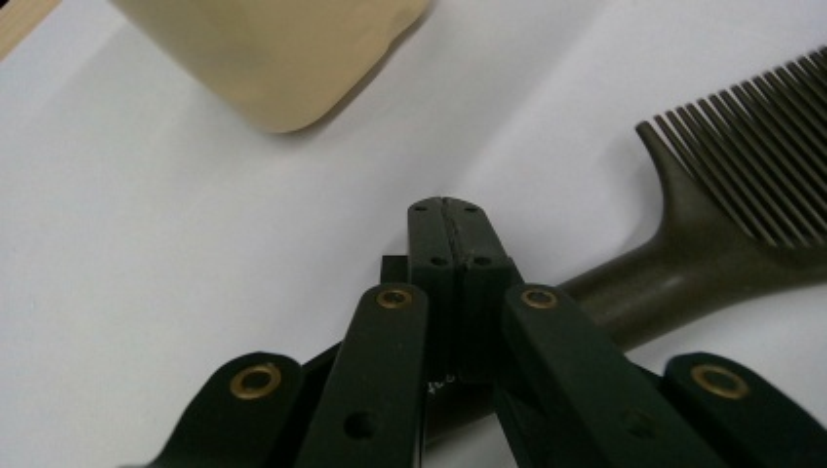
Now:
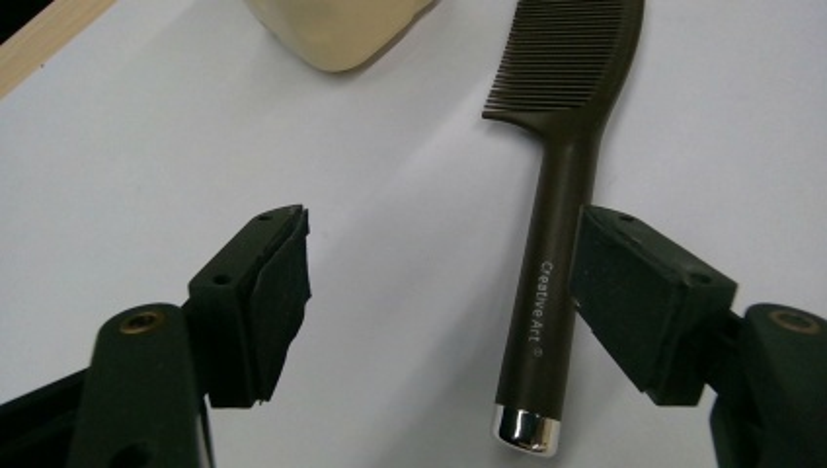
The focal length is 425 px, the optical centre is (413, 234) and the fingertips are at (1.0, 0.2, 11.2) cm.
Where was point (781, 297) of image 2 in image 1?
out of view
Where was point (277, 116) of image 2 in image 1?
[212, 195]
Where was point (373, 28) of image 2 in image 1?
[332, 70]
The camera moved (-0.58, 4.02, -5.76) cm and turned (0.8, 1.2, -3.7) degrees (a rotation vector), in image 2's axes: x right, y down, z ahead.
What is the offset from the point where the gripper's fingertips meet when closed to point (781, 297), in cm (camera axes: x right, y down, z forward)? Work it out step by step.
In image 1: out of view, so can't triangulate
Estimated depth ≈ 12.9 cm
Right of the camera = (x − centre x) × depth ÷ focal length = (781 − 413) × 12.9 ÷ 425 = 11.2 cm
Down from the camera = (y − centre y) × depth ÷ focal length = (297 − 234) × 12.9 ÷ 425 = 1.9 cm
Offset = (right, down, depth) − fingertips = (11.2, 1.9, 12.9) − (1.0, 0.2, 11.2) = (10.2, 1.7, 1.7) cm
Would the fingertips close on that exact spot? no
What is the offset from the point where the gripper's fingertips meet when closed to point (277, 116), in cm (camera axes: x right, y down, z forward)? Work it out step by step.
In image 1: (212, 195)
Lens distortion: small
Without the rotation = (212, 195) rotated by (-0.8, -1.2, 3.7) degrees = (204, 187)
Parallax in x = 204 − 277 = -73 px
Pixels from centre = 204 − 413 = -209 px
Depth = (focal length × move right − pixels from centre × move ahead) ÷ parallax = (425 × (-0.58) − (-209) × (-5.76)) ÷ (-73) = (-246.5 − 1203.84) ÷ (-73) = -1450.34 ÷ (-73) = 19.9 cm
Right of the camera = (x − centre x) × depth ÷ focal length = (277 − 413) × 19.9 ÷ 425 = -6.4 cm
Down from the camera = (y − centre y) × depth ÷ focal length = (116 − 234) × 19.9 ÷ 425 = -5.5 cm
Offset = (right, down, depth) − fingertips = (-6.4, -5.5, 19.9) − (1.0, 0.2, 11.2) = (-7.4, -5.7, 8.7) cm
Would the fingertips close on that exact spot? no
